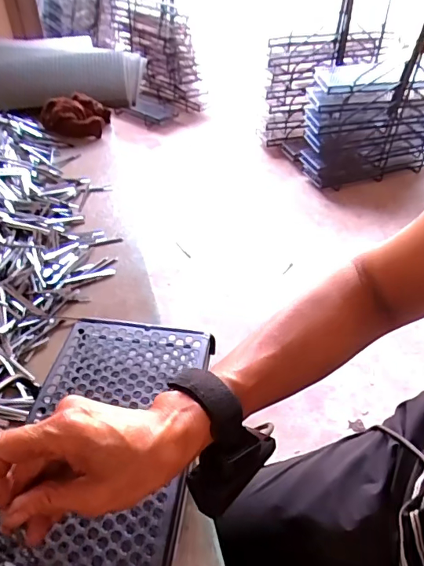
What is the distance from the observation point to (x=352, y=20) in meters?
1.75

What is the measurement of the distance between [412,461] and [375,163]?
1.57 metres

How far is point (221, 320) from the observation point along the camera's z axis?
4.311 ft

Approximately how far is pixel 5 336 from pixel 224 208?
1340mm

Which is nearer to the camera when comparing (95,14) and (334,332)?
(334,332)

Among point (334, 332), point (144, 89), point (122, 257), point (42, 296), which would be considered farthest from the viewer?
point (144, 89)

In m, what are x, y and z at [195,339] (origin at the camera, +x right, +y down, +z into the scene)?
(-0.016, 0.058, 0.456)

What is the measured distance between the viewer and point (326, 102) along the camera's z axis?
5.160 feet

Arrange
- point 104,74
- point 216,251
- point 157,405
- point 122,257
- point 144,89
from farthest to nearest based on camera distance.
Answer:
point 144,89
point 216,251
point 104,74
point 122,257
point 157,405

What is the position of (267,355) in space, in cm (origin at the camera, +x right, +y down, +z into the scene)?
(4.2, 5.4, 33.6)

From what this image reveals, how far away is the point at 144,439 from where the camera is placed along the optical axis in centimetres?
27.9

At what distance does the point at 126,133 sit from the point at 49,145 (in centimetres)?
114.8

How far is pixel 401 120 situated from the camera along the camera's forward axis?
1.70 metres

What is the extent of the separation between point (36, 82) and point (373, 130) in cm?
121.3

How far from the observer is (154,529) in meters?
0.33

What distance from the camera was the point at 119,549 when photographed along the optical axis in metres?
0.32

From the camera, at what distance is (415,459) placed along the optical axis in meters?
0.41

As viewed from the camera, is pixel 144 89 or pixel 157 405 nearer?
pixel 157 405

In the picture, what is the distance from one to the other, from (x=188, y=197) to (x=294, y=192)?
0.43 metres

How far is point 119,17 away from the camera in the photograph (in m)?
1.85

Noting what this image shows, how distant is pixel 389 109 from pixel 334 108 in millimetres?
232

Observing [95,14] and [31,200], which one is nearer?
[31,200]

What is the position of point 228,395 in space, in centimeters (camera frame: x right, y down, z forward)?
(1.1, 7.8, 31.2)
